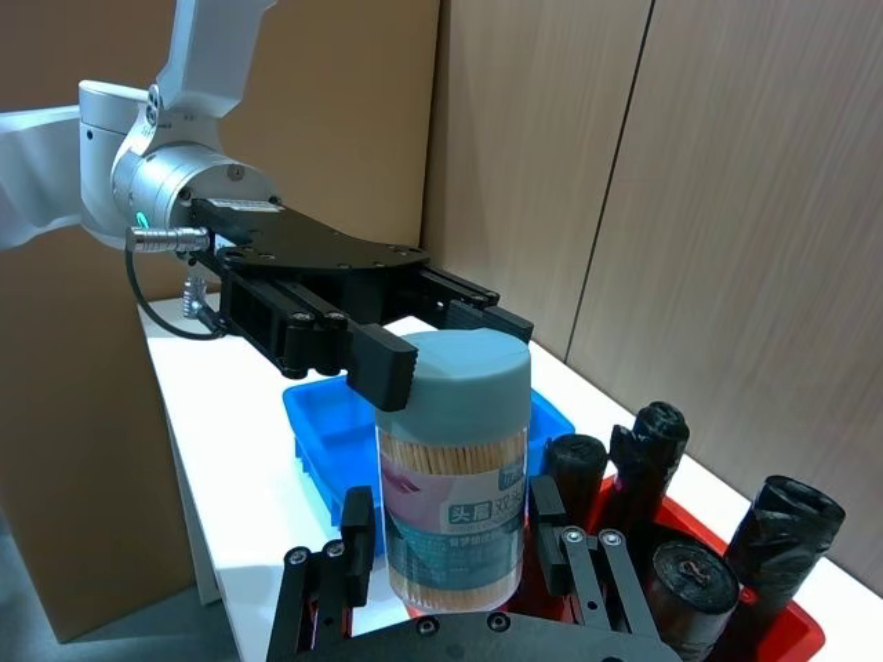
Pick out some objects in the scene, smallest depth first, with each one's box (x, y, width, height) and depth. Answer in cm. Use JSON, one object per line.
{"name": "black can", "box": [644, 541, 96, 121], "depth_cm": 26.9}
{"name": "black wrapped bottle", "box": [711, 476, 135, 186], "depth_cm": 32.5}
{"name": "black can", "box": [544, 434, 63, 94], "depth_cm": 34.4}
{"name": "black wrapped bottle", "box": [597, 401, 93, 137], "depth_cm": 40.3}
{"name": "blue plastic tray", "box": [283, 377, 291, 154], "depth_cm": 56.9}

